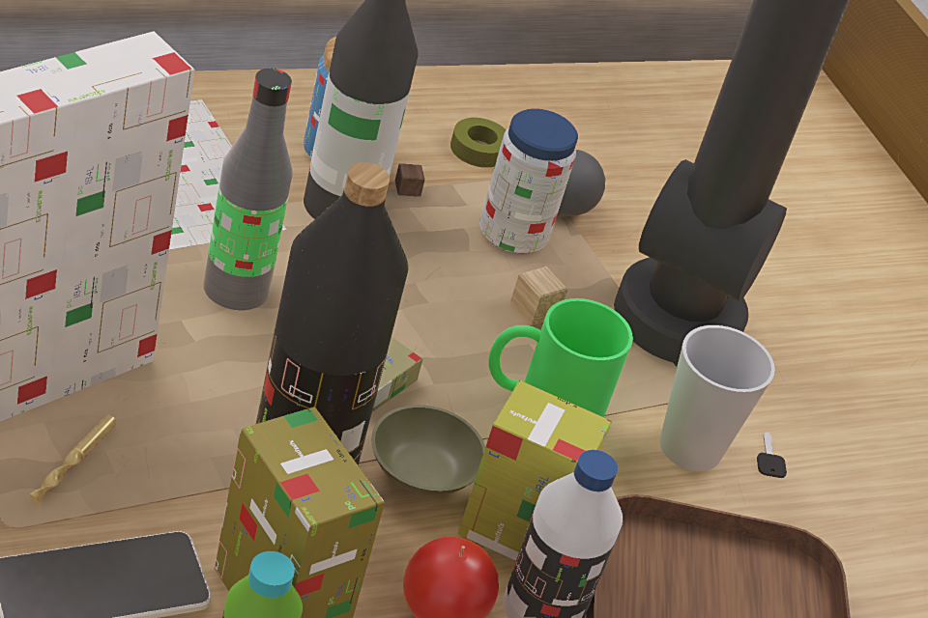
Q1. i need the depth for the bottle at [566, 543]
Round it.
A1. 4 ft

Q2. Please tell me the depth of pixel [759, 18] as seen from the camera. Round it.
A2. 5 ft

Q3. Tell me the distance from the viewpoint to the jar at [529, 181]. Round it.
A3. 6 ft

